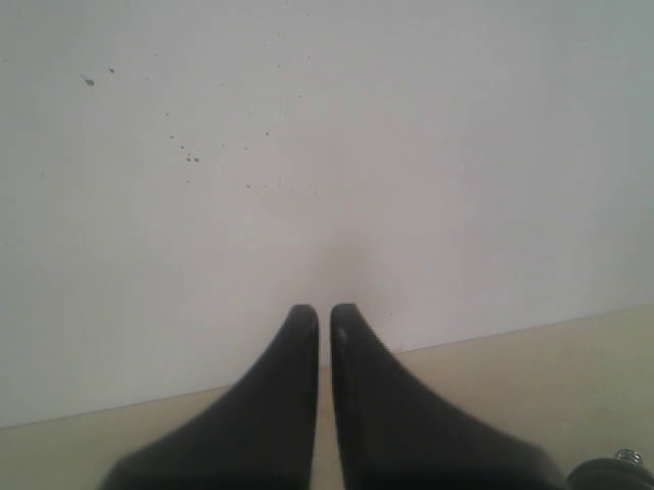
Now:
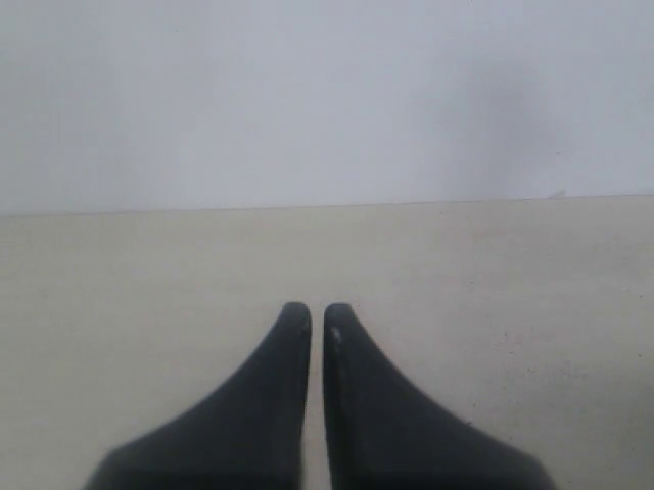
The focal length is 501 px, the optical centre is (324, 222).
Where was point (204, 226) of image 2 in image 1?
[31, 440]
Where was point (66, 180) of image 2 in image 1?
out of view
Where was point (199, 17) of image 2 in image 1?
[31, 230]
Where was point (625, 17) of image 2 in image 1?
[423, 215]
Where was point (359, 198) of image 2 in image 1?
[206, 384]
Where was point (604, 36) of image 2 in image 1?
[408, 229]
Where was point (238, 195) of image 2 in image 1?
[72, 398]
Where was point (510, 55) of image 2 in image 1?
[336, 248]
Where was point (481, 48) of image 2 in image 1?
[311, 243]
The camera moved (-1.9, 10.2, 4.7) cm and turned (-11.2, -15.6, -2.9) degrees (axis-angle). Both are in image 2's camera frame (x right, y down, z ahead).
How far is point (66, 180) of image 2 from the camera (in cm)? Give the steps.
In image 1: out of view, so can't triangulate
Depth ~ 59.6 cm
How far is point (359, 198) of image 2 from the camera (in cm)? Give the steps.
In image 1: (206, 384)
Lens distortion: small
Corrected for the turn = (206, 384) rotated by (11.2, 15.6, 2.9) degrees = (342, 275)
Disparity in y = 275 - 198 = 77 px
Pixels from centre = 275 - 222 = 53 px
Depth = (focal length * move down - pixels from centre * move ahead) / disparity = (501 * 10.2 - 53 * 4.7) / 77 = (5110.2 - 249.1) / 77 = 4861.1 / 77 = 63.1 cm
